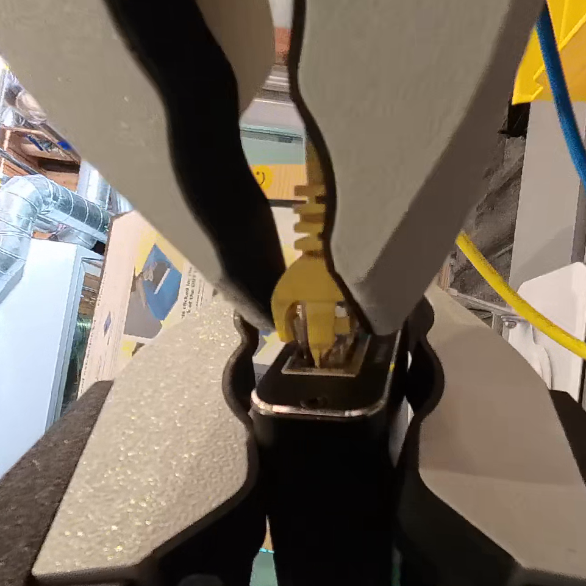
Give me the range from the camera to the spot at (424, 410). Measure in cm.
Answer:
Around 8.4 cm.
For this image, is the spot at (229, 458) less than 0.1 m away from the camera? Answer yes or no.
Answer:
Yes.
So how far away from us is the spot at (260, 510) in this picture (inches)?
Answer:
Around 2.9 in.
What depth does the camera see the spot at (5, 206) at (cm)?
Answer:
Around 275.6 cm.
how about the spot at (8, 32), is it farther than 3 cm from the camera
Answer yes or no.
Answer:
Yes.
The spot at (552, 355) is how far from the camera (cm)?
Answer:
Around 42.2 cm.
